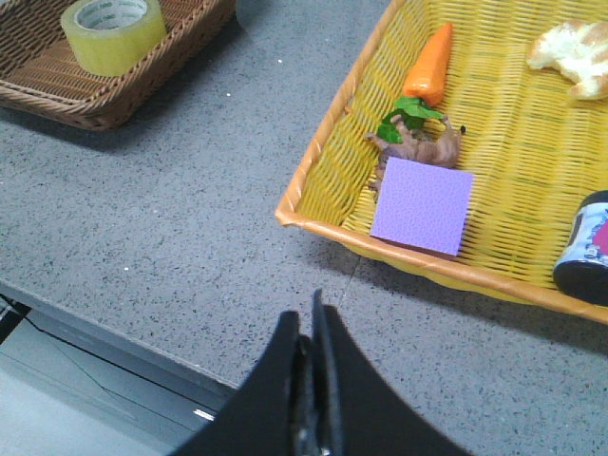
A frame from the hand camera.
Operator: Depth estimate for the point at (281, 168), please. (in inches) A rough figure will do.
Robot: approximately 18 in
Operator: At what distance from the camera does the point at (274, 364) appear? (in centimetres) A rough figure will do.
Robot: approximately 9 cm
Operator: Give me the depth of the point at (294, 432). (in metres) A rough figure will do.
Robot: approximately 0.07 m
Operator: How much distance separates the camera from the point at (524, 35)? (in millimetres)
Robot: approximately 530 mm
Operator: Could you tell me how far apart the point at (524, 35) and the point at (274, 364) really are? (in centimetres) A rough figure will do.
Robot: approximately 56 cm
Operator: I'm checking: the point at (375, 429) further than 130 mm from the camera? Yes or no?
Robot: no
